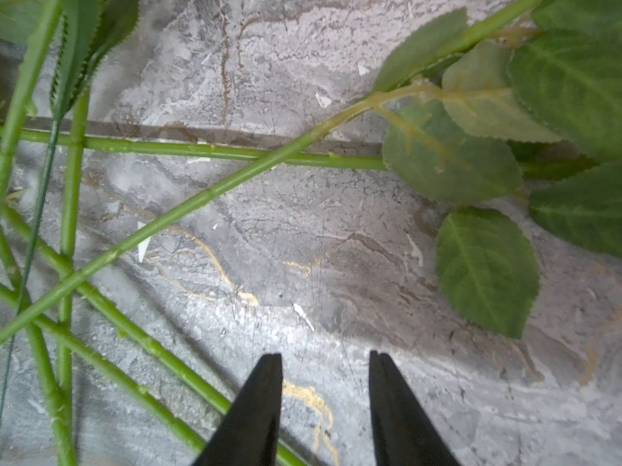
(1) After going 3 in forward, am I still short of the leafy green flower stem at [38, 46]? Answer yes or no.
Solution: No
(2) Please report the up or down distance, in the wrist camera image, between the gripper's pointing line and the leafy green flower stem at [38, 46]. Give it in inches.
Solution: Up 3.3 in
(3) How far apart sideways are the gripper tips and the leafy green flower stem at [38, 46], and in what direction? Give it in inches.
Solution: Left 4.0 in
